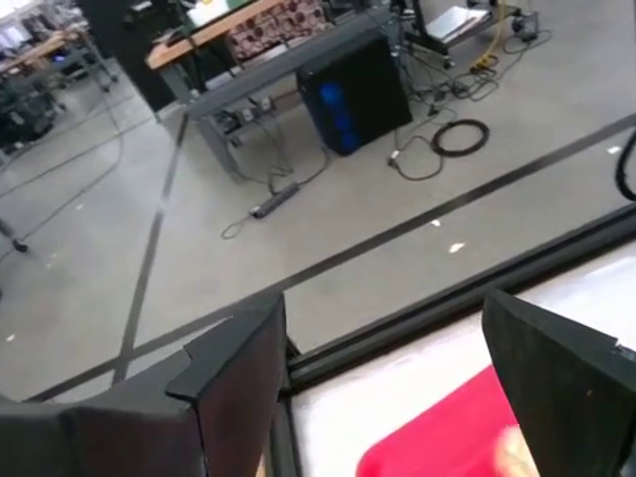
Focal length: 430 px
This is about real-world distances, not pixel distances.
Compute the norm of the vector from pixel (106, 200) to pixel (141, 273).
Approx. 1.30m.

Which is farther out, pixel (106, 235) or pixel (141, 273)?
Pixel (106, 235).

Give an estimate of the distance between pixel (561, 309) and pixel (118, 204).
Approx. 3.31m.

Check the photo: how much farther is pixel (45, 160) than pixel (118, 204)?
Approx. 1.72m.

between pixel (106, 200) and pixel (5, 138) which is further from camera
Pixel (5, 138).

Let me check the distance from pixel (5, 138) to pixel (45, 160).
Approx. 0.44m.

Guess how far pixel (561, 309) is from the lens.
Approx. 0.30m.

